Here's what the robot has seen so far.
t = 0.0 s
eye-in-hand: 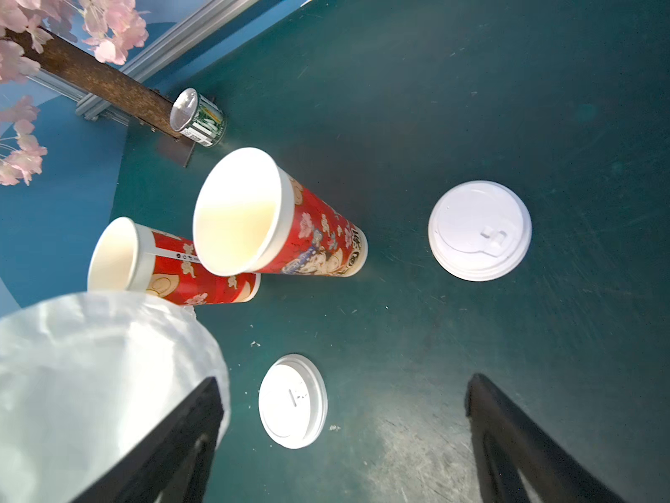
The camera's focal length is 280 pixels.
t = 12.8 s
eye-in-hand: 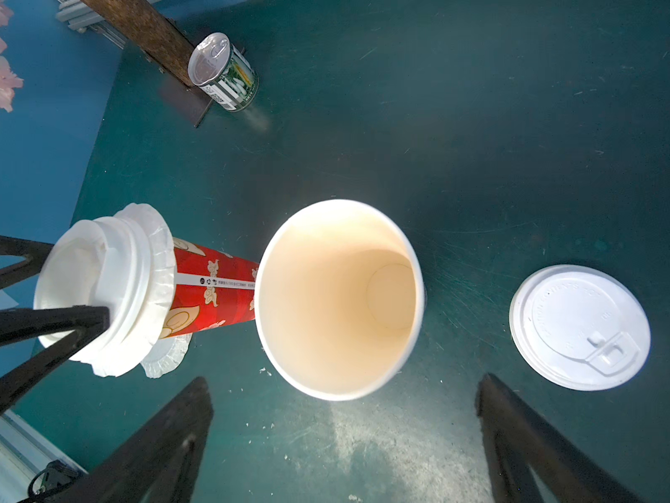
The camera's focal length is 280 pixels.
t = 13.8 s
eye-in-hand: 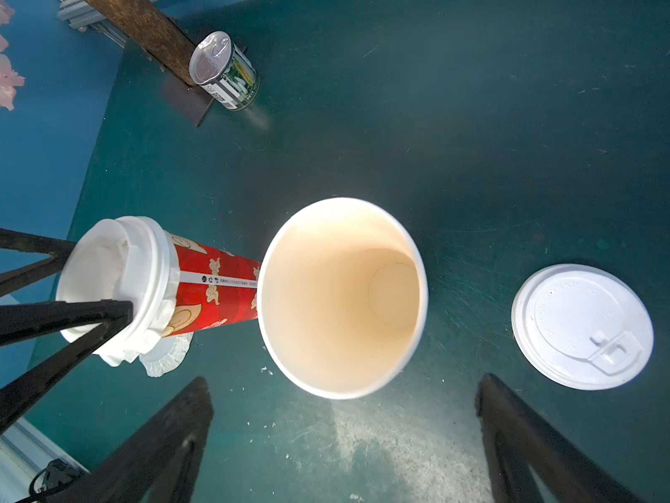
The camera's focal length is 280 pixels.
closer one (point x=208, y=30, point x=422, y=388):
Point x=422, y=388
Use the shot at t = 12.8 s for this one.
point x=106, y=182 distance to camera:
533 millimeters
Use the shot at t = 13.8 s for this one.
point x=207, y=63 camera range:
379 millimeters
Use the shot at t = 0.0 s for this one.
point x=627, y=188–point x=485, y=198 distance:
104 millimeters
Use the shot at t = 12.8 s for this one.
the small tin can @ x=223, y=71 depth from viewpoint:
367 millimeters
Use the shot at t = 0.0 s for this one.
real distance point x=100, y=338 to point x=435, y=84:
369 millimeters
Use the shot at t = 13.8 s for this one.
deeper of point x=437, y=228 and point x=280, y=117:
Point x=280, y=117
